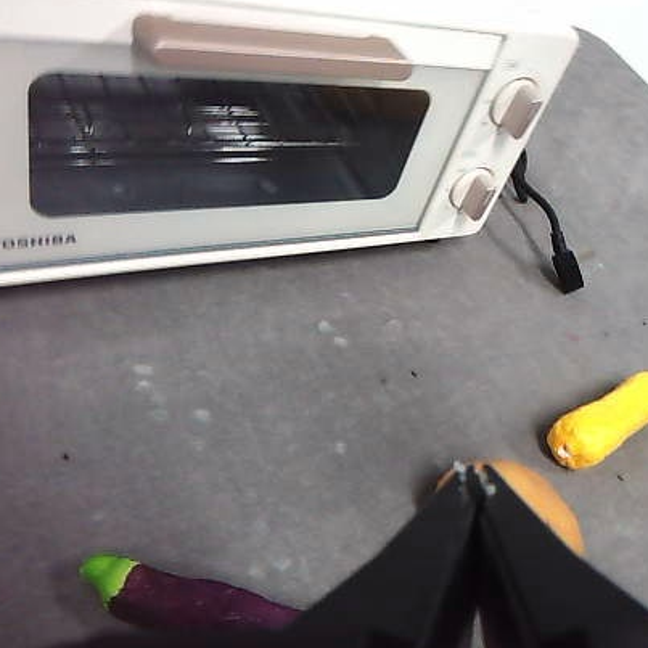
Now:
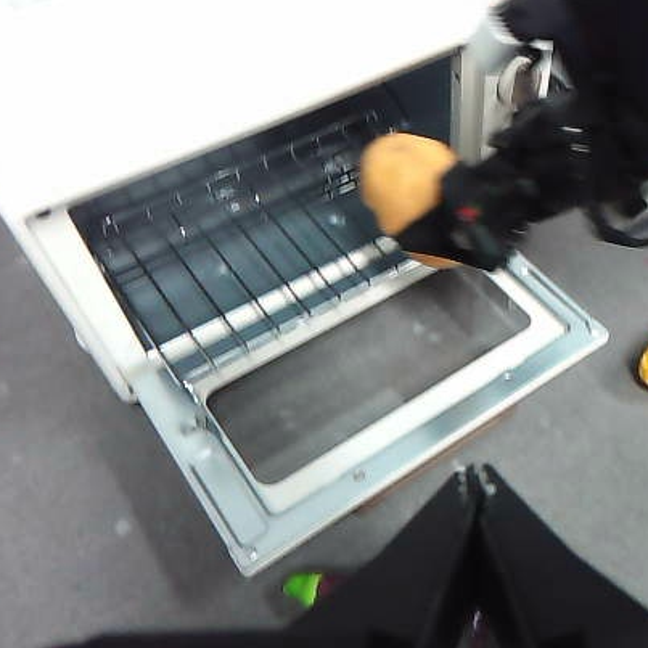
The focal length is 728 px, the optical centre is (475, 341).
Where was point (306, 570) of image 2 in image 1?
[113, 553]
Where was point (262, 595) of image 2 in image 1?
[47, 577]
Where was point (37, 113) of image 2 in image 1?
out of view
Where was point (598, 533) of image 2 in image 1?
hidden
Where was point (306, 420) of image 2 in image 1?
[166, 383]
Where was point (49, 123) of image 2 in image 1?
out of view
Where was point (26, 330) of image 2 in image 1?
out of view
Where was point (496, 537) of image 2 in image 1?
on the gripper
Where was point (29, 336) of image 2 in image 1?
out of view
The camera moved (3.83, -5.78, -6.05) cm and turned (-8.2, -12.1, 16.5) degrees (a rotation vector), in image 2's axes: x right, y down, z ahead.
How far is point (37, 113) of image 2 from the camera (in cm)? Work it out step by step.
Match in image 1: out of view, so can't triangulate
Estimated depth ≈ 39.2 cm
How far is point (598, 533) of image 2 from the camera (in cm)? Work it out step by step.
Match in image 1: hidden, so can't triangulate
Estimated depth ≈ 47.9 cm
